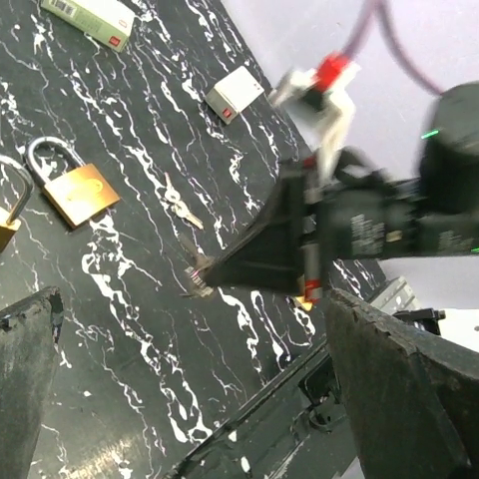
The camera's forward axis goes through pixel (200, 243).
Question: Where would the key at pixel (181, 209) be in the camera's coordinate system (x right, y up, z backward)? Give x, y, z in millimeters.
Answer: -24, 43, -538

